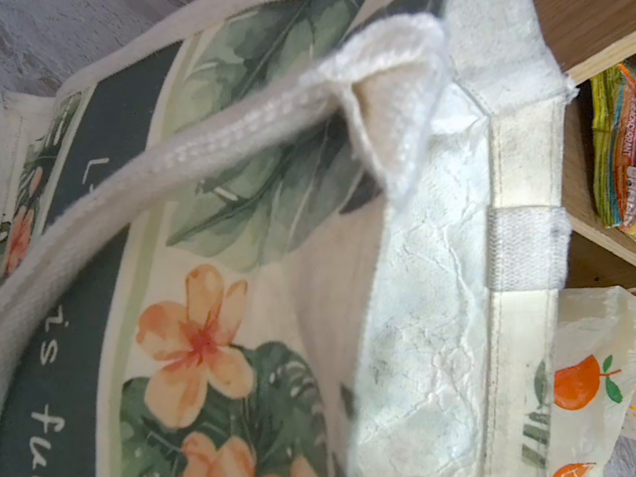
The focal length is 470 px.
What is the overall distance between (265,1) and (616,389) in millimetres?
481

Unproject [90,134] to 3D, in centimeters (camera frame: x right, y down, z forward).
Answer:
(-8.7, -3.7, 18.5)

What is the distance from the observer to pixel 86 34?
0.34 metres

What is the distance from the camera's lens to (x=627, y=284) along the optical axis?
450 millimetres

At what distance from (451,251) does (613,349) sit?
1.195ft

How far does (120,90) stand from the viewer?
0.19 metres

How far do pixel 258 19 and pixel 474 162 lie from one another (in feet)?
0.29

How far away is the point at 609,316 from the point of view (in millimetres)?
439

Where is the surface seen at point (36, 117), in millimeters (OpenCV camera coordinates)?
(-172, -69, 298)

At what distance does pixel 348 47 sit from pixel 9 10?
319 millimetres

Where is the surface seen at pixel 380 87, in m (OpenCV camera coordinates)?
(0.011, -0.025, 0.084)

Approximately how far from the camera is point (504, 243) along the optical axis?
18.1 cm

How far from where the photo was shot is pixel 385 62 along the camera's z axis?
0.276ft

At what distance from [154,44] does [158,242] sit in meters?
0.09

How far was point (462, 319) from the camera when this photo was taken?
0.18 meters

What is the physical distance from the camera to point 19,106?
297 mm

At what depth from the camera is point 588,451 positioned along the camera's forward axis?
460mm
